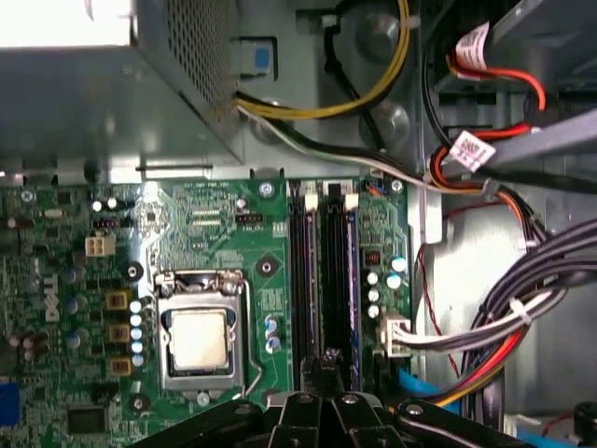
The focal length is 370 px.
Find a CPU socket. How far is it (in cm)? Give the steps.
Pixel: (200, 302)
Opposite edges: (201, 271), (201, 389)
Apparent size = 389 - 271 = 118 px
Real size ~ 6.6 cm
Depth = focal length * real size / apparent size = 370 * 6.6 / 118 = 20.7 cm
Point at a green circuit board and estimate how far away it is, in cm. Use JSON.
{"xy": [86, 396], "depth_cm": 20.7}
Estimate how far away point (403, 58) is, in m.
0.165
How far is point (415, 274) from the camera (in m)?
0.218
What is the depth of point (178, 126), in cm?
12.4
